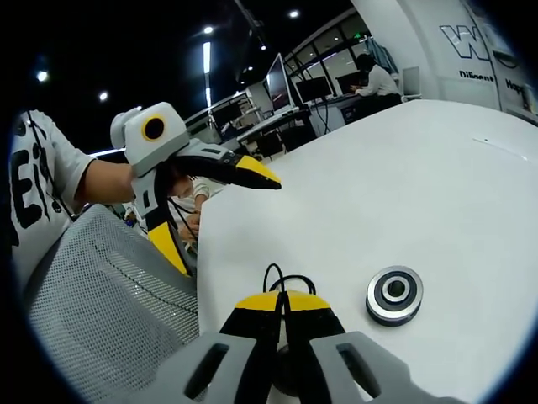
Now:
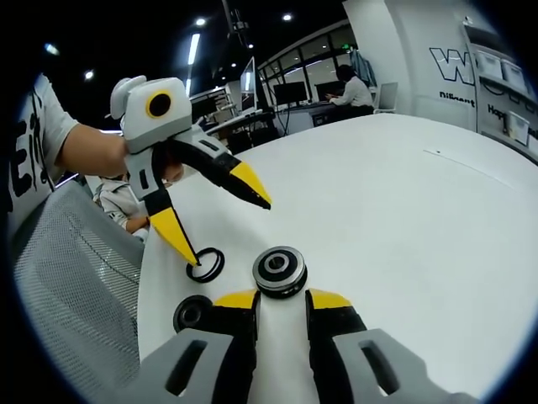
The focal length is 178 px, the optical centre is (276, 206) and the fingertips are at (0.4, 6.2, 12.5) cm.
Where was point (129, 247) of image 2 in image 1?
[168, 270]
